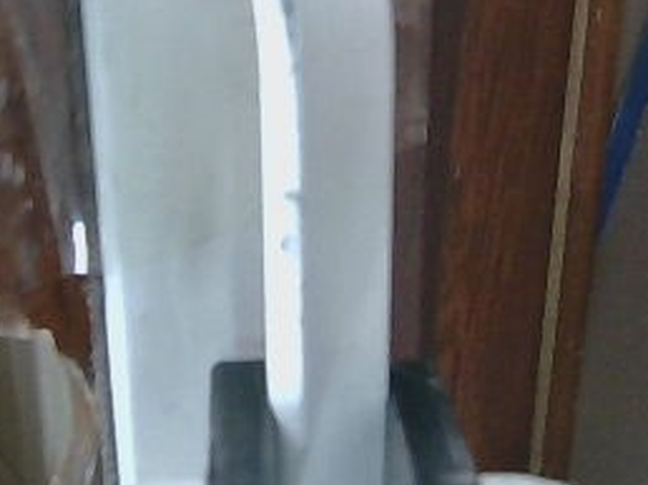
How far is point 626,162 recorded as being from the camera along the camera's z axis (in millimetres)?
303

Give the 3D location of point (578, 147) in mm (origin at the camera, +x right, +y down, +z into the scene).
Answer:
(63, -24, 297)

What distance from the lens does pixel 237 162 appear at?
148 millimetres

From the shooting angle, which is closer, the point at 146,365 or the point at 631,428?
the point at 146,365

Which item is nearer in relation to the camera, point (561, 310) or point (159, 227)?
point (159, 227)

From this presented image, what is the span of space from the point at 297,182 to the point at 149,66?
2.8 cm

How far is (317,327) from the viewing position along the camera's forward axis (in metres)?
0.135

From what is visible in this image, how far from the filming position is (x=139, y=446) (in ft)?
0.537

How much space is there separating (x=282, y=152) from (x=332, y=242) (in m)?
0.012

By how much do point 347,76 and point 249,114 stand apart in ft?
0.083

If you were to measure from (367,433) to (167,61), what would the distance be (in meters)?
0.051

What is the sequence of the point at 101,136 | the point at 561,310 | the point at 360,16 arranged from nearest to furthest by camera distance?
the point at 360,16
the point at 101,136
the point at 561,310

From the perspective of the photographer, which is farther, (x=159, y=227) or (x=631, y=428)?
(x=631, y=428)

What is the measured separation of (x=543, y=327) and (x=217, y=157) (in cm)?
18.7

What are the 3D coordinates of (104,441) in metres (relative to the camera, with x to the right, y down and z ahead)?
(-0.030, 0.027, 0.164)

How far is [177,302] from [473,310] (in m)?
0.156

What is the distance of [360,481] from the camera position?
148mm

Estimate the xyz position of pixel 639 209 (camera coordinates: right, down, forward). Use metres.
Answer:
(0.080, -0.009, 0.304)

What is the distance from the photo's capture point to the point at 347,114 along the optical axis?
4.94 inches

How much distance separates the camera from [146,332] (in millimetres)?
155

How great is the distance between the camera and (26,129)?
0.141m

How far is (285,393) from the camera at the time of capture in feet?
0.454

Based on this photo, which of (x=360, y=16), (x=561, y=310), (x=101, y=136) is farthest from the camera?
(x=561, y=310)
